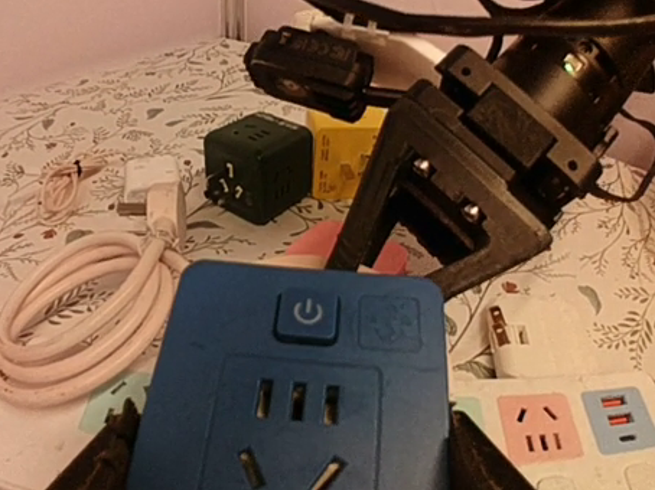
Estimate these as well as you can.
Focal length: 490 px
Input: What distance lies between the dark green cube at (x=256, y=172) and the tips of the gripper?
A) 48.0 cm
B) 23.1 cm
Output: B
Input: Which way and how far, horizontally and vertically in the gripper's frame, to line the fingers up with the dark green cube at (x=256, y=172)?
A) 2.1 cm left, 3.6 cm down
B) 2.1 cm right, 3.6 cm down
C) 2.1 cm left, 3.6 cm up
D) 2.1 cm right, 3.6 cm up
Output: A
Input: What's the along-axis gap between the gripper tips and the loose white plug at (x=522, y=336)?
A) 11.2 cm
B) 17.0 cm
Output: A
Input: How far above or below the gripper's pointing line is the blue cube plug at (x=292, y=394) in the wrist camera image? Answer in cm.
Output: 1.7 cm up.
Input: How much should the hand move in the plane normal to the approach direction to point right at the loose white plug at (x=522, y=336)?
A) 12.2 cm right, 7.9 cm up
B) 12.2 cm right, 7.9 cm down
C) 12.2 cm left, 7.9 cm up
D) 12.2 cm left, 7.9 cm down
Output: B
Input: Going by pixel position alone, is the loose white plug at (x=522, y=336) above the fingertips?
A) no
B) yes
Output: B
